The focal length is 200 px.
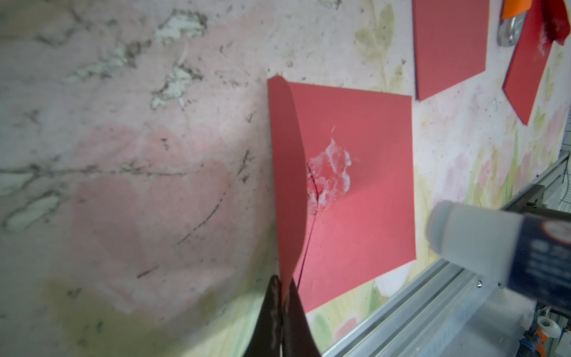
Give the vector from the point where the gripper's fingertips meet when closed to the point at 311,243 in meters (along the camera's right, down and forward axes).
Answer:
(0.016, -0.014, 0.017)

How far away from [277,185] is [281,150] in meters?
0.015

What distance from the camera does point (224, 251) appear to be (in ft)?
0.307

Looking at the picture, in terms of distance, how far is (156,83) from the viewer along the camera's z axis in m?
0.071

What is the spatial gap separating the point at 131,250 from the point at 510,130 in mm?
386

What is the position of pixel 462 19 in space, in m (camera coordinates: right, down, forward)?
(0.139, -0.111, 0.153)

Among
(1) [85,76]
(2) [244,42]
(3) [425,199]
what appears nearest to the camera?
(1) [85,76]

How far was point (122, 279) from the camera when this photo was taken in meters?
0.076

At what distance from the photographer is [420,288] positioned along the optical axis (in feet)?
0.646

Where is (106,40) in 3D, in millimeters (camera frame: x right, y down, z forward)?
(-55, -39, 63)

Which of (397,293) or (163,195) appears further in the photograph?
(397,293)

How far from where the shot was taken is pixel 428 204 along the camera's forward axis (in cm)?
17.9

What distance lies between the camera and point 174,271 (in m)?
0.084

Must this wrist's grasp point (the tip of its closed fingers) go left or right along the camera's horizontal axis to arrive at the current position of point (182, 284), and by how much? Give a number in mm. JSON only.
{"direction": "left", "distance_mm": 43}

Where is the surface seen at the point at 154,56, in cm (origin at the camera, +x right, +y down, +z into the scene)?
(-4.4, -3.8, 6.9)

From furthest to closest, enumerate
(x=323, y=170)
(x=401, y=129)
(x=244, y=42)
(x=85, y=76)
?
(x=401, y=129) > (x=323, y=170) > (x=244, y=42) > (x=85, y=76)

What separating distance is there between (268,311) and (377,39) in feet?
0.464

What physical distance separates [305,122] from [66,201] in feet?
0.311

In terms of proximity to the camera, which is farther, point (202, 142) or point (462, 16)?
point (462, 16)

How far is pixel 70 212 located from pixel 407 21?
19.1 centimetres

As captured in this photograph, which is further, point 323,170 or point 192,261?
point 323,170

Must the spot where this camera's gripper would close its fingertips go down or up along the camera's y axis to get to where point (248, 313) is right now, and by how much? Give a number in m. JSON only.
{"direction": "down", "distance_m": 0.018}

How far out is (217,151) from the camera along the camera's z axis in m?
0.085

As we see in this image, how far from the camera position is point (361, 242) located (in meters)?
0.133

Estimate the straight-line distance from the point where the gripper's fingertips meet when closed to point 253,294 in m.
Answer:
0.020

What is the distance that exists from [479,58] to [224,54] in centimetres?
22.6

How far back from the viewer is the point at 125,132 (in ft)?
0.226
